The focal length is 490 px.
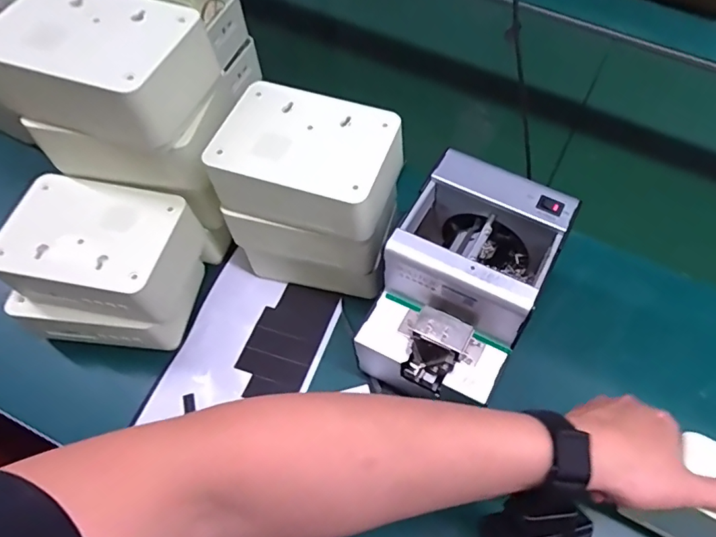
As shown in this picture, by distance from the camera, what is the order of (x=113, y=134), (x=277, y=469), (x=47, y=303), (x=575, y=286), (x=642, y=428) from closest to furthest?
1. (x=277, y=469)
2. (x=642, y=428)
3. (x=113, y=134)
4. (x=47, y=303)
5. (x=575, y=286)

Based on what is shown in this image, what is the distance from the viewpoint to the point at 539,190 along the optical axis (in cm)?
40.1

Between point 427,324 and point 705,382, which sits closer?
point 427,324

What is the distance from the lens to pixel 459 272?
366mm

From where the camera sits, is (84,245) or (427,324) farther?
(84,245)

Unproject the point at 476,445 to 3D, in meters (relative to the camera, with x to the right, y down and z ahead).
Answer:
(0.072, 0.106, 0.276)

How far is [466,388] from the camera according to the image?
1.269 ft

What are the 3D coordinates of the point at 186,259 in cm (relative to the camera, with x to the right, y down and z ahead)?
(-14.9, -0.6, 46.2)

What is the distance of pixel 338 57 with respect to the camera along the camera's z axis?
34.76 inches

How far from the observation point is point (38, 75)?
0.388m

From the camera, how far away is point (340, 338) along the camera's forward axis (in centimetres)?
51.1

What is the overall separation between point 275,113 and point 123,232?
167mm

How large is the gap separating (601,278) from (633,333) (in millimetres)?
71

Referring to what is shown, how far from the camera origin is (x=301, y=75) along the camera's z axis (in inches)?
28.52

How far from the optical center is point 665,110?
69.8 centimetres

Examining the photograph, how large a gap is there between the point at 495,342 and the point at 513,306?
5.2 cm

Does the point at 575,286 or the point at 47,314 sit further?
the point at 575,286

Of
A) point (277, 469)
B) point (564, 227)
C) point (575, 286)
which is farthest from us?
point (575, 286)

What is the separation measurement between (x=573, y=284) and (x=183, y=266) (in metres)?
0.402

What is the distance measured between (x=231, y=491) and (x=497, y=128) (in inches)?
21.47

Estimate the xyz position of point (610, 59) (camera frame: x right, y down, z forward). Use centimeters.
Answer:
(37.6, -30.7, 70.1)

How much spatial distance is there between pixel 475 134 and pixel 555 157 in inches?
4.40

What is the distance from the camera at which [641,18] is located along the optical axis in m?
0.781
